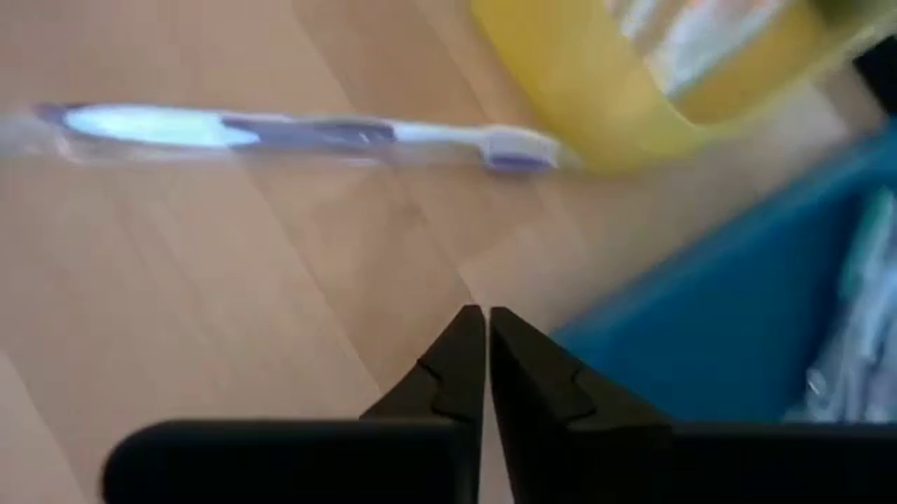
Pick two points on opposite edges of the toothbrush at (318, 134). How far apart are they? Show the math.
Actual size ≈ 19.7 cm
Edge pixels: (36, 112), (571, 154)
Apparent size = √((571 − 36)² + (154 − 112)²) = 537 px
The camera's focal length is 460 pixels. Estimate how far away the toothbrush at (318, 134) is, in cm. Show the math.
Distance = focal length × actual size ÷ apparent size = 460 × 19.7 ÷ 537 = 16.9 cm
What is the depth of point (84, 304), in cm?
15.1
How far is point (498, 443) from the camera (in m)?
0.17
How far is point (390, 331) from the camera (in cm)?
16.8
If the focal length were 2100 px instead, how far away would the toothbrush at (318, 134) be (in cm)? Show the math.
Distance = focal length × actual size ÷ apparent size = 2100 × 19.7 ÷ 537 = 77.0 cm
